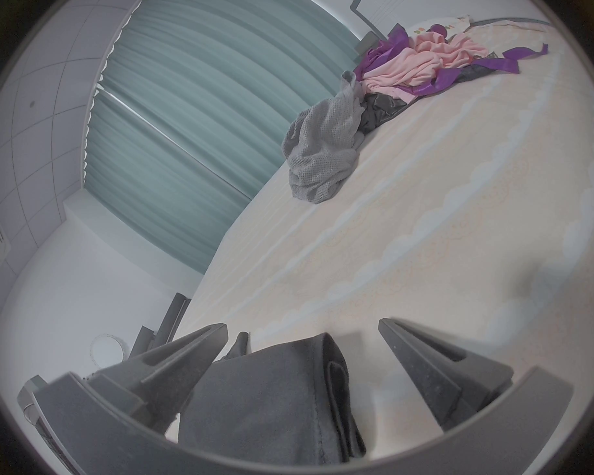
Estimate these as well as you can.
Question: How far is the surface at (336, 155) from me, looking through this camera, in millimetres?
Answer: 217 millimetres

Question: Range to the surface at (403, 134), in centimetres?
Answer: 17.2 centimetres

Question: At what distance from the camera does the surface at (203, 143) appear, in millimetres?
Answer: 1294 millimetres

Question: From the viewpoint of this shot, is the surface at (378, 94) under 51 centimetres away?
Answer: Yes

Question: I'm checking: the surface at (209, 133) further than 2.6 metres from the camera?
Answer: No

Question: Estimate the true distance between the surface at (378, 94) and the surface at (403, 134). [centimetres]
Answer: 14.2 centimetres

